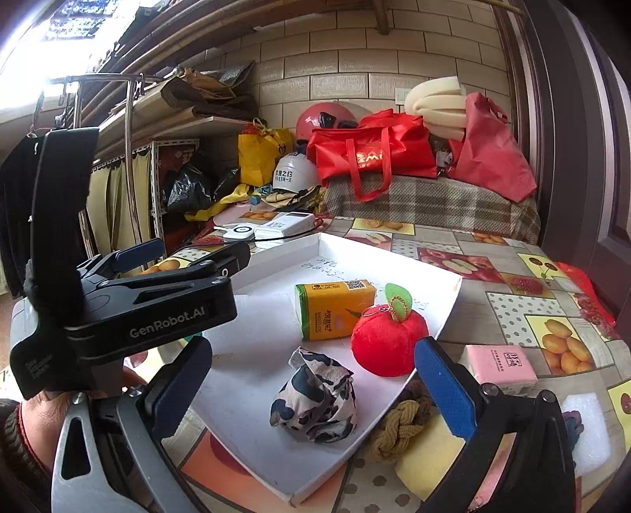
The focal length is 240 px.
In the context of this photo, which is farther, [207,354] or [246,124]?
[246,124]

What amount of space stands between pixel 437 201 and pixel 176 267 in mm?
704

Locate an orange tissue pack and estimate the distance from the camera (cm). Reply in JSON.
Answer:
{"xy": [335, 310], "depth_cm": 21.9}

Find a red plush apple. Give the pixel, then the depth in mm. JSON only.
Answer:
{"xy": [387, 343], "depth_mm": 173}

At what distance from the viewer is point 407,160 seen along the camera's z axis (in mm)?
635

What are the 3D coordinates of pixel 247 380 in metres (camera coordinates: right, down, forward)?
(-0.056, 0.096, 0.185)

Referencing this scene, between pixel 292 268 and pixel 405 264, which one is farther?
pixel 292 268

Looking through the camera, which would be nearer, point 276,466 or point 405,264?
point 276,466

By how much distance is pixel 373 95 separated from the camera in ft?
2.798

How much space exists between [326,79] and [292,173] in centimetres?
53.1

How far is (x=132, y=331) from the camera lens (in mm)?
70

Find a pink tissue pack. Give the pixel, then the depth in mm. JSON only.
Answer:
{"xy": [499, 367], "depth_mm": 149}

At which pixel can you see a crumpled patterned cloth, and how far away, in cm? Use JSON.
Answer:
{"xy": [316, 399], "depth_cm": 14.0}

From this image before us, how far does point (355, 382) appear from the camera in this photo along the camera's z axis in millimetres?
184

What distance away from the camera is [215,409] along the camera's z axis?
0.155 metres

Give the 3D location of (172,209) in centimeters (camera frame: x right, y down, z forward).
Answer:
(-63.8, -26.4, 95.4)

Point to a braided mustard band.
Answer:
[398,430]

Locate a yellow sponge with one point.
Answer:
[430, 466]

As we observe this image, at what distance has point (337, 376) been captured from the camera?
148mm

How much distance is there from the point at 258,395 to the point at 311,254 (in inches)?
10.87

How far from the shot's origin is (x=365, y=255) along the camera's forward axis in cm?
35.9

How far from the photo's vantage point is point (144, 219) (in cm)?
91.7
